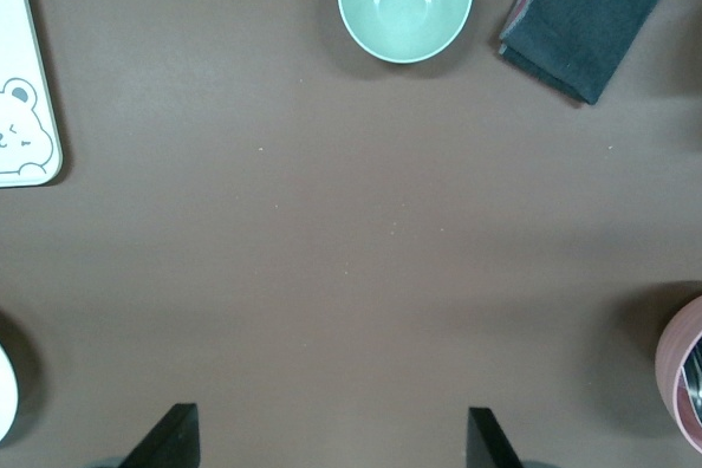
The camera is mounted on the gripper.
(1) Depth to the green bowl at column 404, row 12, please. (Unit: centimeters) Round it.
Solution: I'd say 45 centimeters.
(2) Move the end effector until it points at the green bowl at column 404, row 12 — how far in each direction, sideways and vertical? (Unit: centimeters) Round it.
Solution: 5 centimeters to the right and 26 centimeters up.
(3) right of the claw: the pink bowl at column 690, row 323?
Solution: yes
